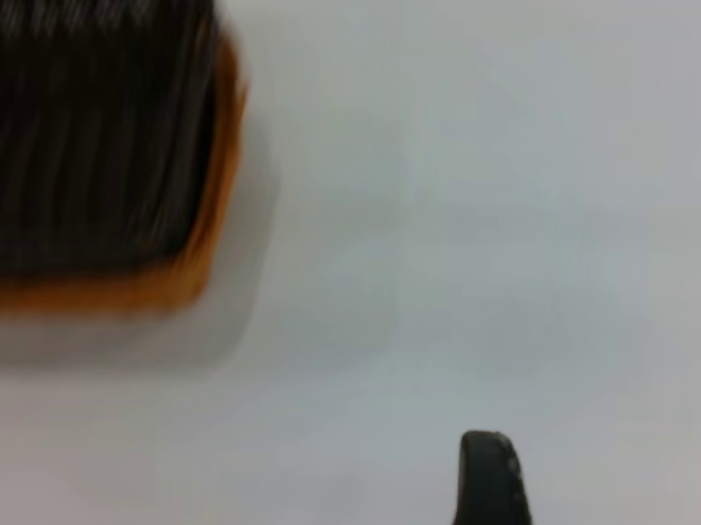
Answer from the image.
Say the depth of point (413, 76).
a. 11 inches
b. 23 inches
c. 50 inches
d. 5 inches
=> b
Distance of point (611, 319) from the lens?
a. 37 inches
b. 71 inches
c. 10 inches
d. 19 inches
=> d
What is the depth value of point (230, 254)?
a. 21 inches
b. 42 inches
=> a
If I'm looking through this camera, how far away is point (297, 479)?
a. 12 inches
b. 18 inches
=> b
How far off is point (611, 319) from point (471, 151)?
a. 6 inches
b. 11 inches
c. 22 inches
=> a
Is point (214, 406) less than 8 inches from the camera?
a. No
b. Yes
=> a
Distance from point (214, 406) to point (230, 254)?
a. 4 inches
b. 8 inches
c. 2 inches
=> a
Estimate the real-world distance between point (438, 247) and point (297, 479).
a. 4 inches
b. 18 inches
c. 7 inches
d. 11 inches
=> c
